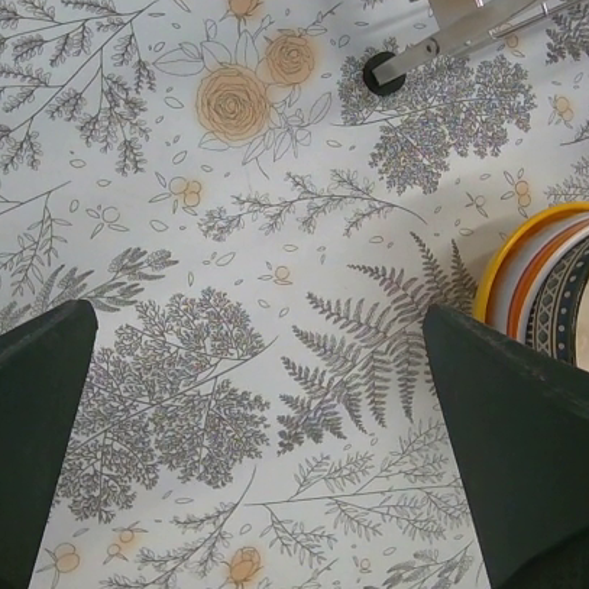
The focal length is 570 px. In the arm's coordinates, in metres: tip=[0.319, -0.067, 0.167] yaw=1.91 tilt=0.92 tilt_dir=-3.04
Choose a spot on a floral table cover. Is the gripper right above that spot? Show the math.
Floral table cover: pixel (96, 97)
Spot straight below the gripper: (176, 283)
Offset right in the picture ~ -0.040 m
Offset up in the picture ~ 0.092 m
Picture right, in the arm's axes = (cos(yaw), sin(yaw)) = (cos(1.91), sin(1.91)) = (-0.333, 0.943)
Picture up, in the arm's axes = (-sin(yaw), cos(yaw)) = (-0.943, -0.333)
Move = offset right * picture right + offset up * picture up = -0.040 * (-0.333, 0.943) + 0.092 * (-0.943, -0.333) = (-0.073, -0.068) m
New position = tip + move = (0.319, -0.067) + (-0.073, -0.068) = (0.246, -0.135) m
Distance to move = sqrt((-0.073)**2 + (-0.068)**2) = 0.100 m
Lined up (within 0.02 m)? 0.100 >= 0.02, so no
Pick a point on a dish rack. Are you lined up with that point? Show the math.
Dish rack: pixel (472, 20)
Spot straight below the gripper: (176, 283)
Offset right in the picture ~ 0.105 m
Offset up in the picture ~ 0.110 m
Picture right, in the arm's axes = (cos(yaw), sin(yaw)) = (cos(1.91), sin(1.91)) = (-0.333, 0.943)
Picture up, in the arm's axes = (-sin(yaw), cos(yaw)) = (-0.943, -0.333)
Move = offset right * picture right + offset up * picture up = 0.105 * (-0.333, 0.943) + 0.110 * (-0.943, -0.333) = (-0.139, 0.062) m
New position = tip + move = (0.319, -0.067) + (-0.139, 0.062) = (0.180, -0.005) m
Distance to move = sqrt((-0.139)**2 + 0.062**2) = 0.152 m
Lined up (within 0.02 m)? 0.152 >= 0.02, so no
